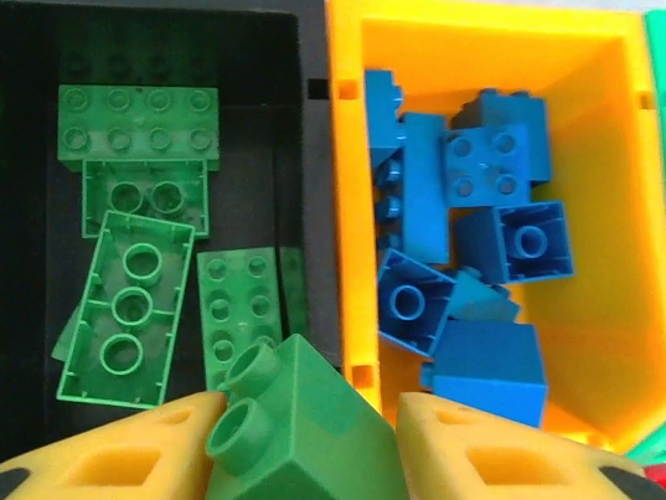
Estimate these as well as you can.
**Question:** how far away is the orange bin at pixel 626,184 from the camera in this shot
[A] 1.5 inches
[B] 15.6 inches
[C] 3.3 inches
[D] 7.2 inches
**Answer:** D

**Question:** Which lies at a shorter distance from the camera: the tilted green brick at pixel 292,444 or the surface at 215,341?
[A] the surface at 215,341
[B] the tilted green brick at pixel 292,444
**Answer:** B

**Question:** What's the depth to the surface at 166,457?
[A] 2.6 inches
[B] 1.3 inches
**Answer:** A

